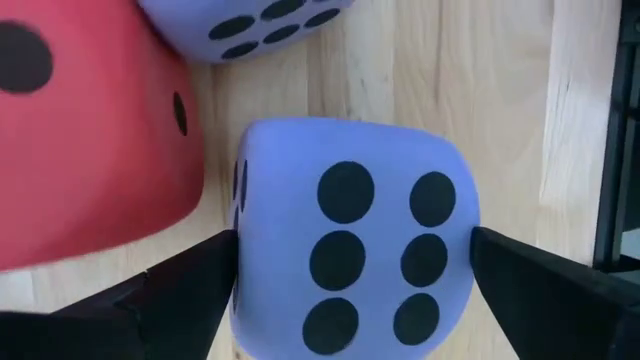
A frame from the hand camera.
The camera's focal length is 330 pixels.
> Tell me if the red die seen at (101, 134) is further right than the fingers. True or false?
False
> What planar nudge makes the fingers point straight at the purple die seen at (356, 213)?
0.0 centimetres to the right, 1.2 centimetres up
